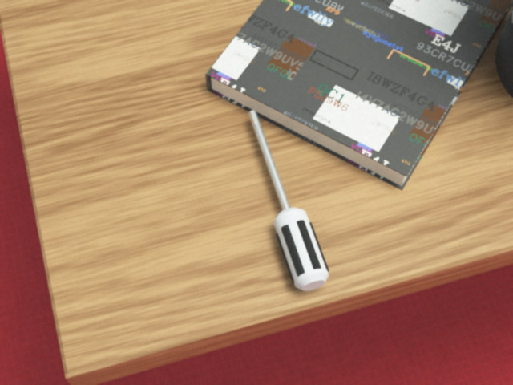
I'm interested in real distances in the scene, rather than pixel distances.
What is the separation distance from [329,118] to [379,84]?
0.04 m

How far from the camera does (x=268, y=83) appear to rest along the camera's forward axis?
1.562ft

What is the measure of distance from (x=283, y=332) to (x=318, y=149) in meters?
0.69

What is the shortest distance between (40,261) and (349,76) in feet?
2.67

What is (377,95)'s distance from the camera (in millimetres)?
471

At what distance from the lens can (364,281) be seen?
1.437 ft

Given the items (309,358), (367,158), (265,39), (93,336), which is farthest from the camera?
(309,358)

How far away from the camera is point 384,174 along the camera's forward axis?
46.3cm

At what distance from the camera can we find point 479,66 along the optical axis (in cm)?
50.2

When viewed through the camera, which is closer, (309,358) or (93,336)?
(93,336)

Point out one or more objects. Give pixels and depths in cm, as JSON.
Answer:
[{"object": "screwdriver", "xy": [293, 229], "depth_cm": 43.1}]

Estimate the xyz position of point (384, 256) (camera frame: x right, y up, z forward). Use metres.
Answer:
(0.070, -0.035, 0.445)

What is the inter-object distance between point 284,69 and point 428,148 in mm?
97

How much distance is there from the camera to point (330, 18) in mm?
498

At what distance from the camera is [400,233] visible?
1.479 ft

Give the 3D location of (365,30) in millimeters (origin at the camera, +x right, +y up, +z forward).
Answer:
(67, 99, 493)

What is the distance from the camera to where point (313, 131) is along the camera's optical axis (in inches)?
18.44

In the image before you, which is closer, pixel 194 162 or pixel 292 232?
pixel 292 232
